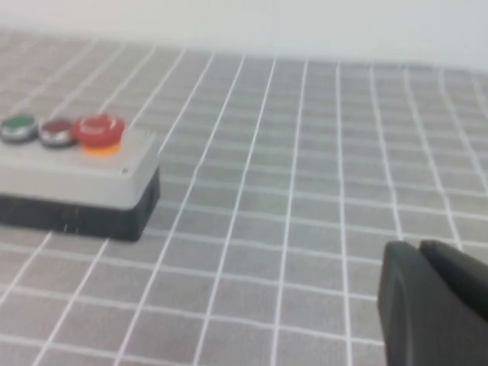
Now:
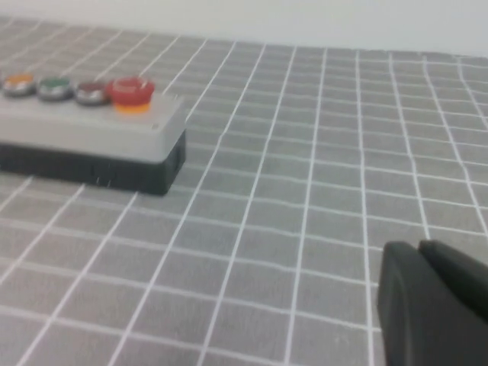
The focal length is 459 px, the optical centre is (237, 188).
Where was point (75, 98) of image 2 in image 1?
[39, 139]
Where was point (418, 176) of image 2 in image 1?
[398, 208]
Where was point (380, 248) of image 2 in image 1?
[360, 297]
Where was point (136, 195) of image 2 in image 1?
[106, 242]
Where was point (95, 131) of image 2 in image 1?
[60, 179]
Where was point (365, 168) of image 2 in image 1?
[345, 200]
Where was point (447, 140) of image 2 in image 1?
[428, 165]
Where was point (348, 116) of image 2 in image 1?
[327, 140]
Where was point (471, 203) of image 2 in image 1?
[452, 237]
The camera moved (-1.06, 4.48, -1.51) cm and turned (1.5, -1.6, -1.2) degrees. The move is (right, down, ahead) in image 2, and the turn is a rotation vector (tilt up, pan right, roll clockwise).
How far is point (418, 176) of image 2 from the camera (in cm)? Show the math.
Same point in image 1: (398, 208)
Lens distortion: small
Without the rotation = (398, 208) rotated by (-1.5, 1.6, 1.2) degrees = (412, 224)
Parallax in y = 224 - 176 = 48 px
Pixels from centre = 224 - 188 = 36 px
Depth = (focal length * move down - pixels from centre * move ahead) / parallax = (459 * 4.48 - 36 * (-1.51)) / 48 = (2056.32 - (-54.36)) / 48 = 2110.68 / 48 = 44.0 cm
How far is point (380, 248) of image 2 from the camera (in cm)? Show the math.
Same point in image 1: (360, 297)
Lens distortion: small
Without the rotation = (360, 297) rotated by (-1.5, 1.6, 1.2) degrees = (372, 313)
Parallax in y = 313 - 248 = 65 px
Pixels from centre = 313 - 188 = 125 px
Depth = (focal length * move down - pixels from centre * move ahead) / parallax = (459 * 4.48 - 125 * (-1.51)) / 65 = (2056.32 - (-188.75)) / 65 = 2245.07 / 65 = 34.5 cm
